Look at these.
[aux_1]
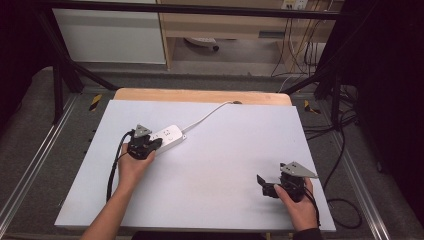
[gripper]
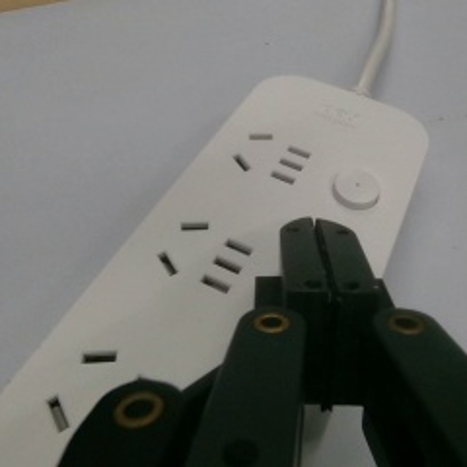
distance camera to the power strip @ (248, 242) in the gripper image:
11.8 centimetres
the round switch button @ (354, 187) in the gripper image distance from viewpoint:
12.9 centimetres
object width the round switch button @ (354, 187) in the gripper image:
1.4 centimetres
